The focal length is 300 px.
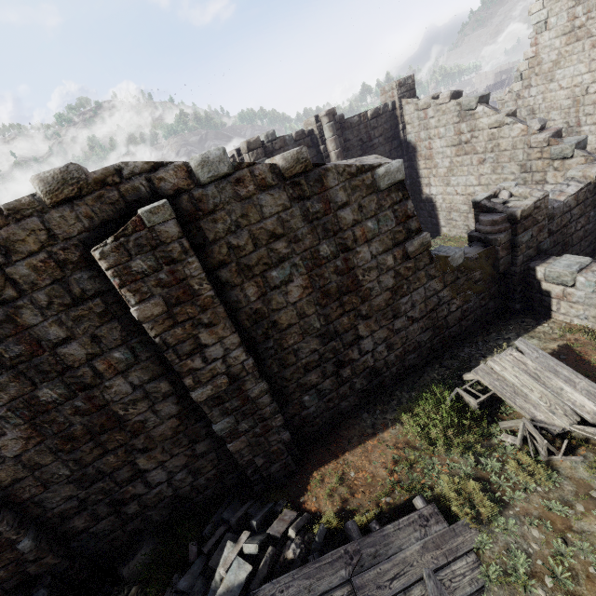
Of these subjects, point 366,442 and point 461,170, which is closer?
point 366,442

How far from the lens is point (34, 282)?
4559 millimetres

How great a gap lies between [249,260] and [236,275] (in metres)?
0.39

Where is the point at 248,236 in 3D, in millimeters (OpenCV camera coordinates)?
(-948, -1179, 5672)

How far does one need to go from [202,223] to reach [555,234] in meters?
11.0

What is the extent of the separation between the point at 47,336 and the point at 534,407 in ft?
30.5

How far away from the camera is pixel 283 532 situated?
5.87 metres

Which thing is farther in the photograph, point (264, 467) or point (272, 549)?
point (264, 467)

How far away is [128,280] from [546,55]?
20.2 meters

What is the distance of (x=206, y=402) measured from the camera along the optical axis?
594 cm

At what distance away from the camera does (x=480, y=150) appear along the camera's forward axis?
13375 millimetres

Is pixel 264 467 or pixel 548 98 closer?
pixel 264 467

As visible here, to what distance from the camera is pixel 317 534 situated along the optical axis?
5.64m

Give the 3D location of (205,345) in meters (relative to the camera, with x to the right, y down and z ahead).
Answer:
(-1.73, 0.90, 5.57)

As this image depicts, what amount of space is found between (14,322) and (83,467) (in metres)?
3.15

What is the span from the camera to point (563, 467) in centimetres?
554

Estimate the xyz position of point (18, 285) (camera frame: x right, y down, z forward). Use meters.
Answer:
(-4.21, -0.19, 4.49)

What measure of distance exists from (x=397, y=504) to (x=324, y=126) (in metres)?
15.2

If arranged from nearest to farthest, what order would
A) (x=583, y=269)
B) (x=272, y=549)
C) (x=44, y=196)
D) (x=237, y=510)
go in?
(x=44, y=196)
(x=272, y=549)
(x=237, y=510)
(x=583, y=269)

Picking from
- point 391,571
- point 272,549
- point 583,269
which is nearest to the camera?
point 391,571

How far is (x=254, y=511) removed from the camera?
6633mm

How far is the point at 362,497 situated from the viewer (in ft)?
20.8

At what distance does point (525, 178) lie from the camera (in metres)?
12.3
